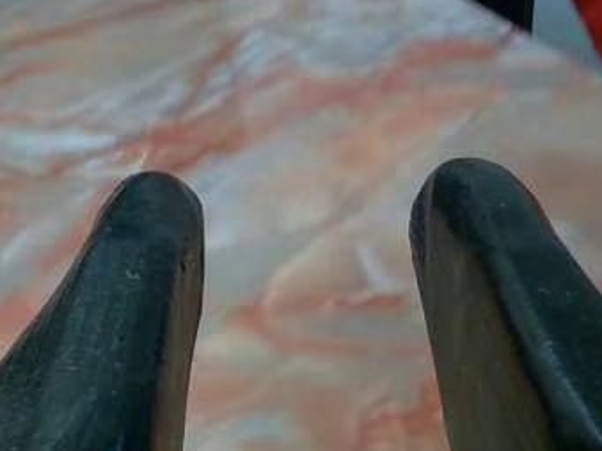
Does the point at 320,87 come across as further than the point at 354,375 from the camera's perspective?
Yes

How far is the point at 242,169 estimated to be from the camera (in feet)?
1.182

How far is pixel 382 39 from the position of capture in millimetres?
481

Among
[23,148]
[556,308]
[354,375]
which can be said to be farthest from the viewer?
[23,148]

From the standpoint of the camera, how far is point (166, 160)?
37.6cm

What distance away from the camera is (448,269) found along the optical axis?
0.300 feet

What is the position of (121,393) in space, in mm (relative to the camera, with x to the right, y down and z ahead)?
(-15, 14, 61)

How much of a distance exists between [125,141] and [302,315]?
18.3 cm

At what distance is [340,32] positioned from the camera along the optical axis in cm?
50.3

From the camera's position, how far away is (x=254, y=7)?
22.55 inches

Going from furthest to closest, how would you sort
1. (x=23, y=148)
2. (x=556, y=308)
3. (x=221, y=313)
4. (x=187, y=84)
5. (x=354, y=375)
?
1. (x=187, y=84)
2. (x=23, y=148)
3. (x=221, y=313)
4. (x=354, y=375)
5. (x=556, y=308)

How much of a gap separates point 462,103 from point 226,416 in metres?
0.230

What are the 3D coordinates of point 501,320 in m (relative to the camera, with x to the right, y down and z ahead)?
(0.019, 0.009, 0.072)

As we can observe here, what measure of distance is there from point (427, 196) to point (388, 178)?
240mm

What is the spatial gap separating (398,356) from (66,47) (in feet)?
1.356

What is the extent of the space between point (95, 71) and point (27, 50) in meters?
0.095

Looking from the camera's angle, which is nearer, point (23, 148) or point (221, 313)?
point (221, 313)

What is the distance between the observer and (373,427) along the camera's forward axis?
22.7 centimetres

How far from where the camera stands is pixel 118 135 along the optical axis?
16.01 inches

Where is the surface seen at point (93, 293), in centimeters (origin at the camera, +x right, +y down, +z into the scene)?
(-2.0, 0.7, 7.0)

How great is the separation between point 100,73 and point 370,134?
0.220 metres

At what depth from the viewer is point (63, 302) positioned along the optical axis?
2.78 inches

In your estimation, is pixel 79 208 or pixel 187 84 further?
pixel 187 84
